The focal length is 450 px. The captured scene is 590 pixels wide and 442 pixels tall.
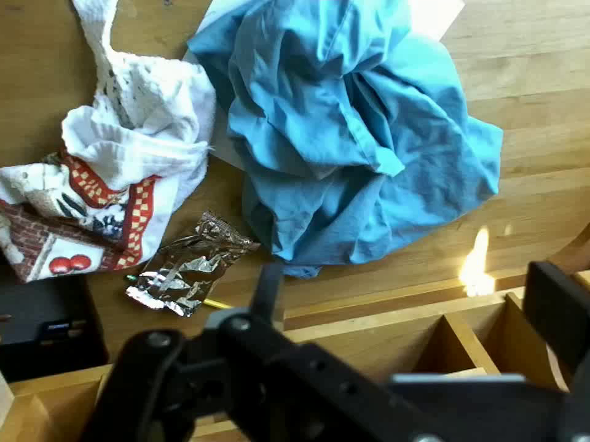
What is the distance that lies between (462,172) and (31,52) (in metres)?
0.46

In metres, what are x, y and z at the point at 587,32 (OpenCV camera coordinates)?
(0.337, -0.218, 0.503)

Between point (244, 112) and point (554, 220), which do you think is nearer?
point (244, 112)

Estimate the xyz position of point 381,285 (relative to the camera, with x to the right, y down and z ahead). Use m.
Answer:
(0.127, 0.095, 0.651)

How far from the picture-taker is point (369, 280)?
0.64 meters

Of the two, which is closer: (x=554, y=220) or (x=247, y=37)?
(x=247, y=37)

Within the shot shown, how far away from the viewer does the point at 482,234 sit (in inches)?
24.81

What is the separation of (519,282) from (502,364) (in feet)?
0.72

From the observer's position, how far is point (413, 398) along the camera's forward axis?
0.09m

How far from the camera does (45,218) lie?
1.507 feet

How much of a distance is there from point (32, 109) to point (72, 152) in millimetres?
78

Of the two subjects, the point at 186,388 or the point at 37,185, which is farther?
the point at 37,185

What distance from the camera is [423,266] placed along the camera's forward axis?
0.64 m

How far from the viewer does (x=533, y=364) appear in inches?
17.53

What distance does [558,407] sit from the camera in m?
0.08

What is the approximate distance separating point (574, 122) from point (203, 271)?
0.51m

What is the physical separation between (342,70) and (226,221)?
25.1 centimetres

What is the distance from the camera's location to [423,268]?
646 mm

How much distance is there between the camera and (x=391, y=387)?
0.10m

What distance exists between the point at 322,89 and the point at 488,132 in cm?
22.9

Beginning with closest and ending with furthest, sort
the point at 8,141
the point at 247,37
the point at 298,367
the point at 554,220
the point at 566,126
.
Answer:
the point at 298,367 < the point at 247,37 < the point at 8,141 < the point at 566,126 < the point at 554,220

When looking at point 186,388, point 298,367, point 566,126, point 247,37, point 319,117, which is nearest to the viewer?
point 298,367

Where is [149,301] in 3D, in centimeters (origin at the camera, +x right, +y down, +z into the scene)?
(-18.0, 10.0, 57.1)
